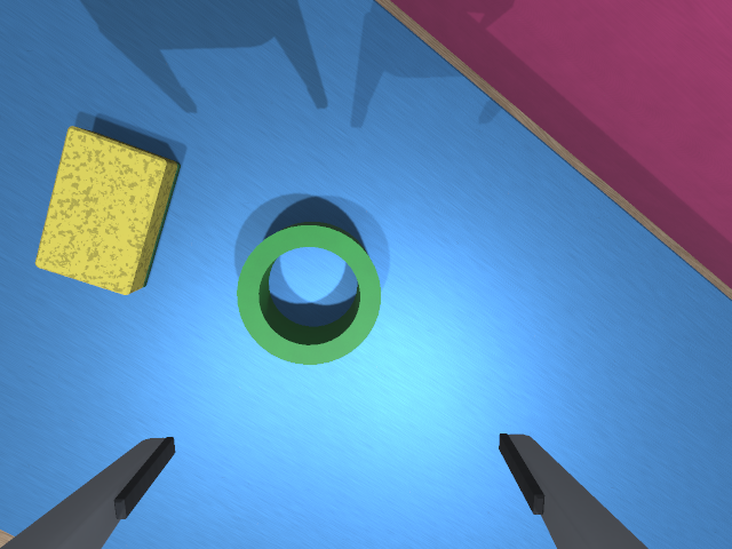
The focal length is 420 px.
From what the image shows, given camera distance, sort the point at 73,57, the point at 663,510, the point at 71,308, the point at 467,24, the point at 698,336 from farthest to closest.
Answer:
the point at 467,24 > the point at 663,510 > the point at 698,336 > the point at 71,308 > the point at 73,57

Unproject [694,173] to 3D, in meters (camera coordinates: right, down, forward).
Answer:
(0.626, -0.193, 0.802)

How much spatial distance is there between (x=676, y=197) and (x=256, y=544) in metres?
1.033

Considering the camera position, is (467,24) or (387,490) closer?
(387,490)

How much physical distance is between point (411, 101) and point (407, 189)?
0.070 m

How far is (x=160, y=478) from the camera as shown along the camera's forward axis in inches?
15.24

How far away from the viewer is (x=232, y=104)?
33.4cm

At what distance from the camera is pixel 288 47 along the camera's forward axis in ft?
1.081

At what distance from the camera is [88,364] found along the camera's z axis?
364 millimetres

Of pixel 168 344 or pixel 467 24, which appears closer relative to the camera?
pixel 168 344

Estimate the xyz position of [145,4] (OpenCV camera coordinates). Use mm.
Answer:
(-166, -204, 317)

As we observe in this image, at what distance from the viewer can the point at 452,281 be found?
1.222 feet

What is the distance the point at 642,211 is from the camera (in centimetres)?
109.2

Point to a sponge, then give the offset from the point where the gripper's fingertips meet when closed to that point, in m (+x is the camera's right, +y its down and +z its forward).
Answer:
(106,212), offset (-0.184, -0.090, 0.202)

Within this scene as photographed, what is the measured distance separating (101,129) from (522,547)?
1.784ft

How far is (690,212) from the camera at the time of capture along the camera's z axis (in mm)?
940

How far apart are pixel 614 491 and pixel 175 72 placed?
55.4cm

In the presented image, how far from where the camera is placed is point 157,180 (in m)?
0.310
